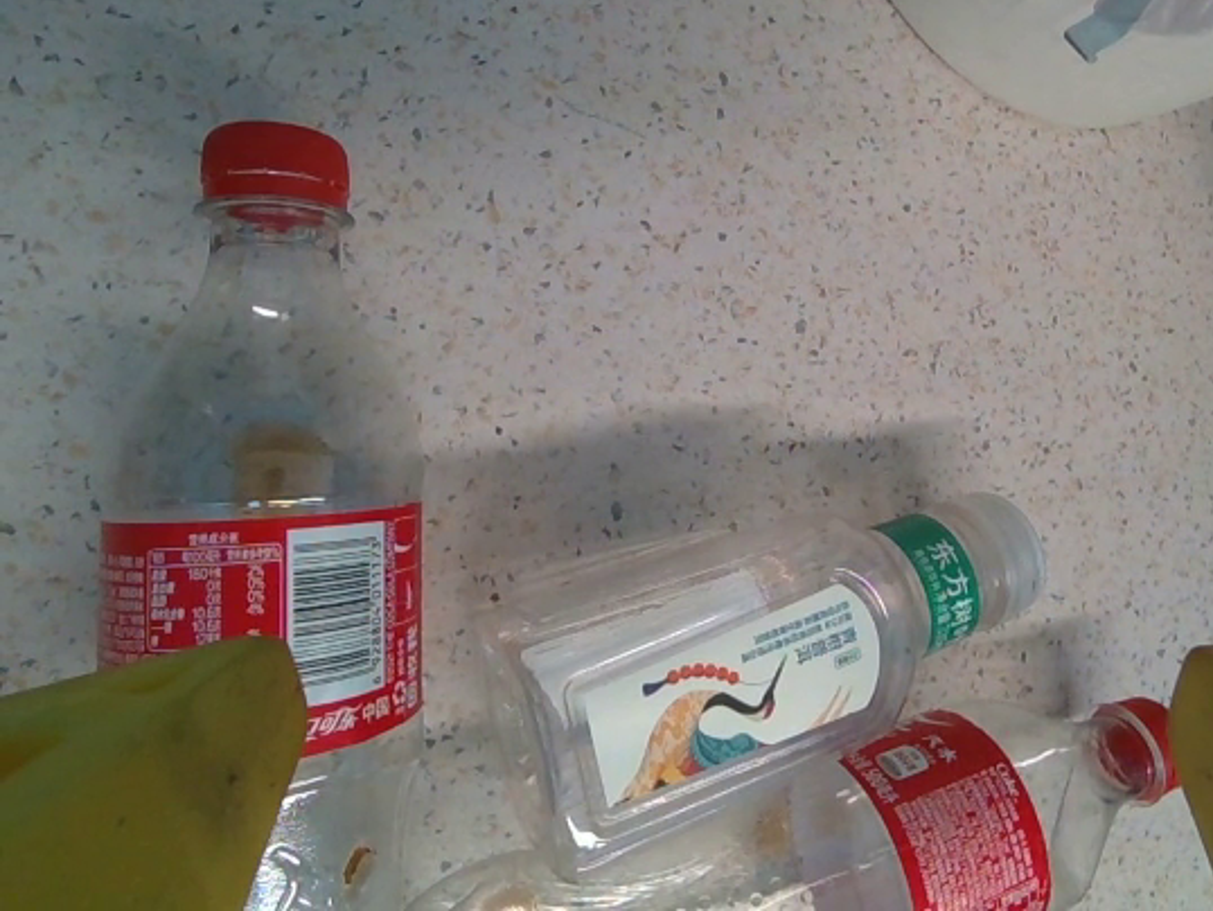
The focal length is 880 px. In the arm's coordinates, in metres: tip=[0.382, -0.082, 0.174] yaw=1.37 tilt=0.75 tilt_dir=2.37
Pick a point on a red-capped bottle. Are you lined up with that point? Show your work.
Red-capped bottle: at (262, 499)
Spot straight below the gripper: (467, 567)
Offset right in the image ≈ -0.049 m
Offset up in the image ≈ 0.019 m
Image right, in the arm's axes = (cos(yaw), sin(yaw)) = (cos(1.37), sin(1.37)) = (0.199, 0.980)
Image up, in the arm's axes = (-sin(yaw), cos(yaw)) = (-0.980, 0.199)
Move = offset right × image right + offset up × image up = -0.049 × (0.199, 0.980) + 0.019 × (-0.980, 0.199) = (-0.028, -0.044) m
Goal = tip + move = (0.382, -0.082) + (-0.028, -0.044) = (0.354, -0.126) m
Length of the move = √((-0.028)² + (-0.044)²) = 0.052 m
Lined up (within 0.02 m)? 0.052 ≥ 0.02, so no
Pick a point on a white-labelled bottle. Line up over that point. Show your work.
White-labelled bottle: at (663, 675)
Spot straight below the gripper: (467, 567)
Offset right in the image ≈ 0.035 m
Offset up in the image ≈ -0.019 m
Image right, in the arm's axes = (cos(yaw), sin(yaw)) = (cos(1.37), sin(1.37)) = (0.199, 0.980)
Image up, in the arm's axes = (-sin(yaw), cos(yaw)) = (-0.980, 0.199)
Move = offset right × image right + offset up × image up = 0.035 × (0.199, 0.980) + (-0.019) × (-0.980, 0.199) = (0.026, 0.031) m
Goal = tip + move = (0.382, -0.082) + (0.026, 0.031) = (0.408, -0.051) m
Length of the move = √(0.026² + 0.031²) = 0.040 m
Already lined up (within 0.02 m)? 0.040 ≥ 0.02, so no
